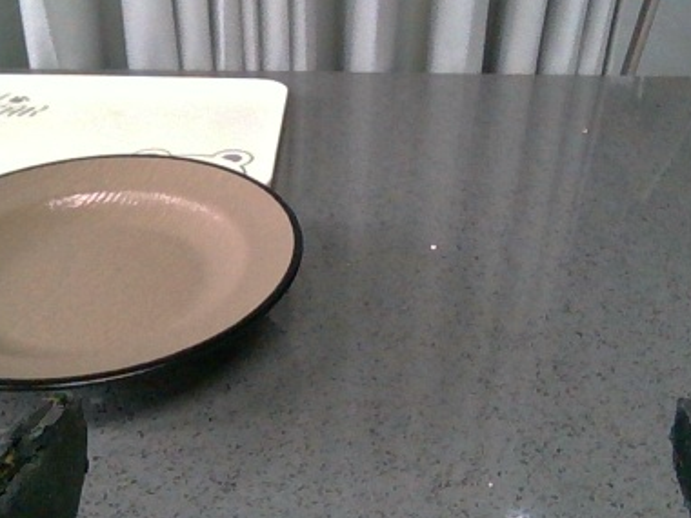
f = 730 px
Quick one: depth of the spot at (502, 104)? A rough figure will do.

71 centimetres

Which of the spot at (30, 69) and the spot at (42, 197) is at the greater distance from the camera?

The spot at (30, 69)

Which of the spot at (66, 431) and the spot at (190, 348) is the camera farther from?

The spot at (190, 348)

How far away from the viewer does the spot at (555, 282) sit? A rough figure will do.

44 centimetres

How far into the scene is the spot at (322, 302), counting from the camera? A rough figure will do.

42 centimetres

